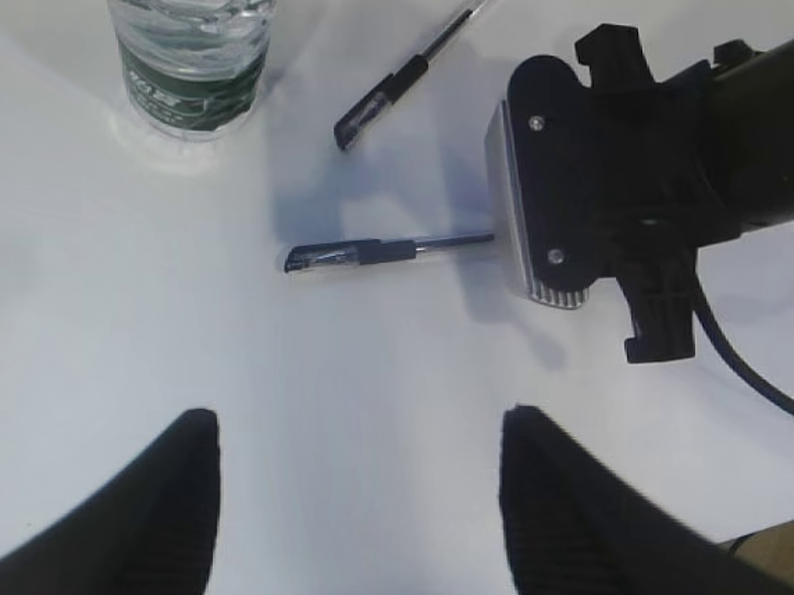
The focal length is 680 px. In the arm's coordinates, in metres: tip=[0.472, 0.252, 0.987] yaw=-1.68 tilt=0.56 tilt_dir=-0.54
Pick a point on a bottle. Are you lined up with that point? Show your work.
Bottle: pixel (192, 24)
Spot straight below the gripper: (241, 402)
Error right in the image ≈ -0.032 m
Error up in the image ≈ 0.131 m
Image right, in the arm's axes = (cos(yaw), sin(yaw)) = (cos(-1.68), sin(-1.68)) = (-0.109, -0.994)
Image up, in the arm's axes = (-sin(yaw), cos(yaw)) = (0.994, -0.109)
Move = error right × image right + error up × image up = -0.032 × (-0.109, -0.994) + 0.131 × (0.994, -0.109) = (0.134, 0.018) m
Target = tip + move = (0.472, 0.252) + (0.134, 0.018) = (0.606, 0.270) m
Length of the move = √(0.134² + 0.018²) = 0.135 m
Lined up (within 0.02 m)? 0.135 ≥ 0.02, so no
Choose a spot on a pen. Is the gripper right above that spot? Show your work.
Pen: pixel (397, 84)
Spot straight below the gripper: (241, 402)
Error right in the image ≈ 0.075 m
Error up in the image ≈ 0.166 m
Image right, in the arm's axes = (cos(yaw), sin(yaw)) = (cos(-1.68), sin(-1.68)) = (-0.109, -0.994)
Image up, in the arm's axes = (-sin(yaw), cos(yaw)) = (0.994, -0.109)
Move = error right × image right + error up × image up = 0.075 × (-0.109, -0.994) + 0.166 × (0.994, -0.109) = (0.157, -0.093) m
Target = tip + move = (0.472, 0.252) + (0.157, -0.093) = (0.629, 0.159) m
Length of the move = √(0.157² + (-0.093)²) = 0.182 m
Lined up (within 0.02 m)? 0.182 ≥ 0.02, so no
